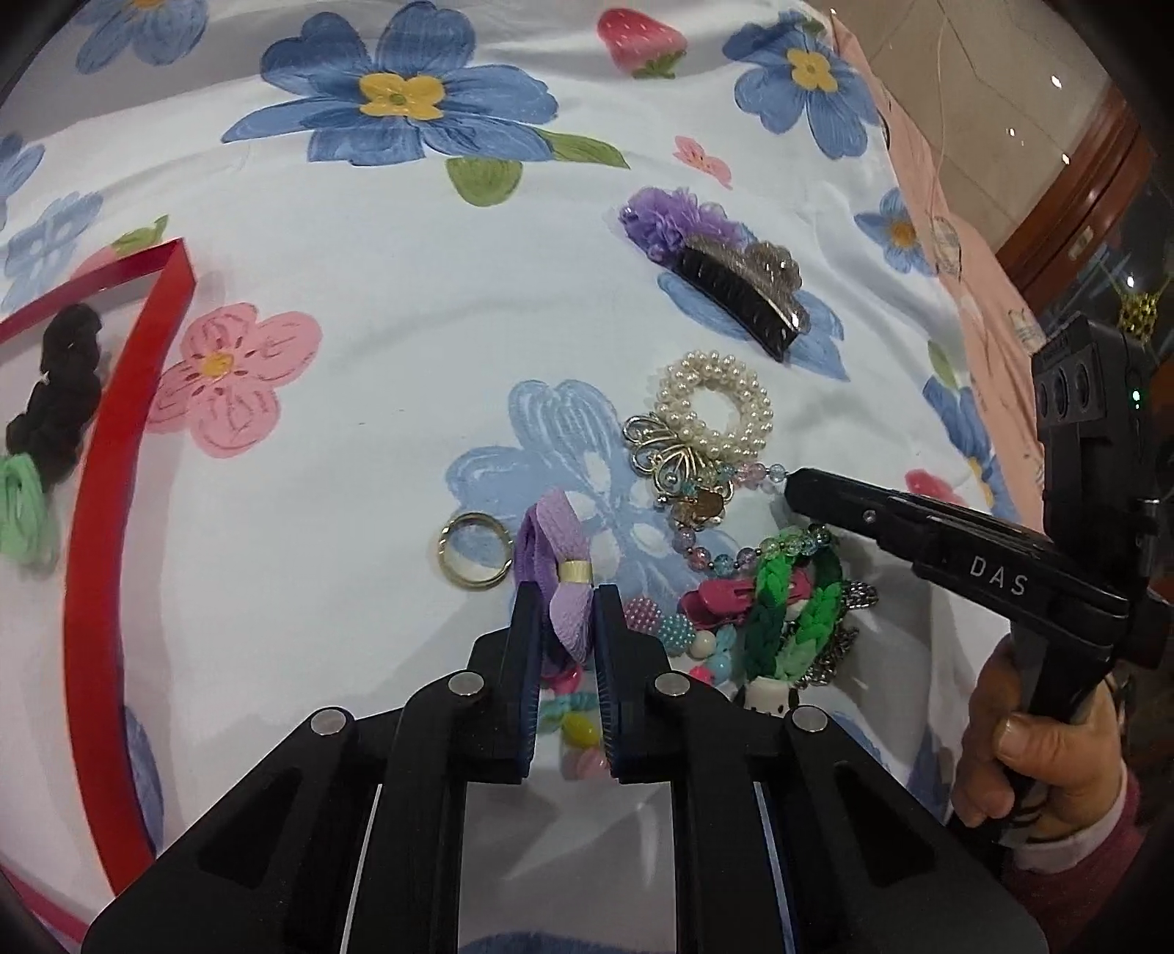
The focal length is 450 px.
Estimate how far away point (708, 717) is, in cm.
7.0
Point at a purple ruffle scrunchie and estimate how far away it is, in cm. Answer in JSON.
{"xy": [552, 538], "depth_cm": 13.0}
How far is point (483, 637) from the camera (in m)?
0.098
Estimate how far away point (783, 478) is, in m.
0.193
